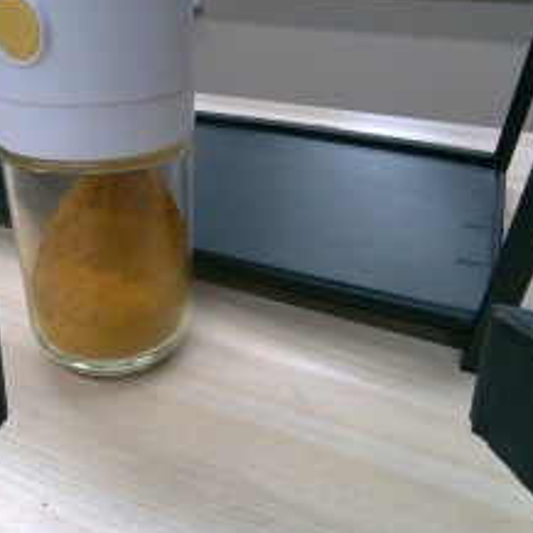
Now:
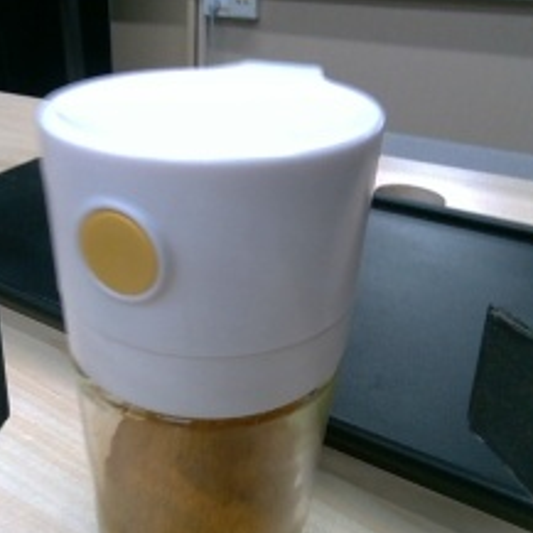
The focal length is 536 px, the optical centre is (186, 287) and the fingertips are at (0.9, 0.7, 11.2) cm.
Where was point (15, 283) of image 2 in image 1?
out of view
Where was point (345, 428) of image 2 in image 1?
[228, 261]
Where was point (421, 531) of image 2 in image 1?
[287, 330]
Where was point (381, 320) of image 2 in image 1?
[275, 203]
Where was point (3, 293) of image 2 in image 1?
out of view
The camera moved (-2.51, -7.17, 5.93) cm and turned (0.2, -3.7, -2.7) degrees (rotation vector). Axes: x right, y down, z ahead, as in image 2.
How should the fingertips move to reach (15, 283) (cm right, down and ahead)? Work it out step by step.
In image 1: out of view, so can't triangulate
Depth ~ 31.8 cm
Right of the camera = (x - centre x) * depth / focal length = (15 - 186) * 31.8 / 536 = -10.1 cm
Down from the camera = (y - centre y) * depth / focal length = (283 - 287) * 31.8 / 536 = -0.2 cm
Offset = (right, down, depth) - fingertips = (-10.1, -0.2, 31.8) - (0.9, 0.7, 11.2) = (-11.0, -0.9, 20.6) cm
Between the fingers? no
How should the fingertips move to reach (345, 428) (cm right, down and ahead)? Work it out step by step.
In image 1: (228, 261)
Lens distortion: small
With the camera's turn undone = (228, 261) rotated by (-0.2, 3.7, 2.7) degrees = (264, 266)
Shift in y = 266 - 428 = -162 px
Pixels from centre = 266 - 287 = -21 px
Depth = (focal length * move down - pixels from centre * move ahead) / shift = (536 * (-7.17) - (-21) * 5.93) / (-162) = (-3843.12 - (-124.53)) / (-162) = -3718.59 / (-162) = 23.0 cm
Right of the camera = (x - centre x) * depth / focal length = (345 - 186) * 23.0 / 536 = 6.8 cm
Down from the camera = (y - centre y) * depth / focal length = (428 - 287) * 23.0 / 536 = 6.1 cm
Offset = (right, down, depth) - fingertips = (6.8, 6.1, 23.0) - (0.9, 0.7, 11.2) = (5.9, 5.4, 11.8) cm
Between the fingers? no
